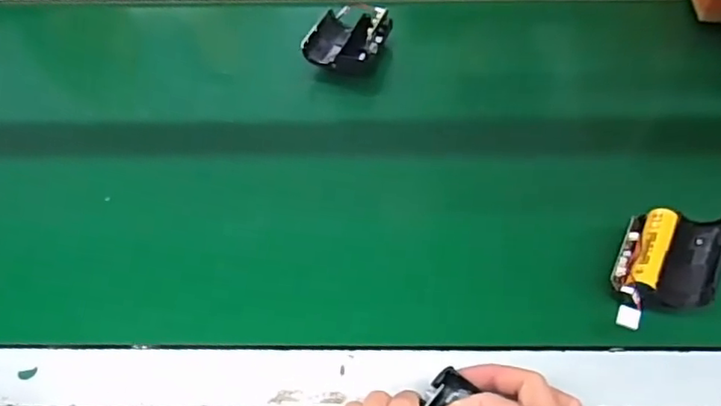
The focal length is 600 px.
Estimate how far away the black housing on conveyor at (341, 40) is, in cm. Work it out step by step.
Opposite edges: (303, 40), (387, 40)
True size ≈ 8.2 cm
Apparent size = 387 − 303 = 84 px
Distance = focal length × true size / apparent size = 600 × 8.2 / 84 = 58.6 cm
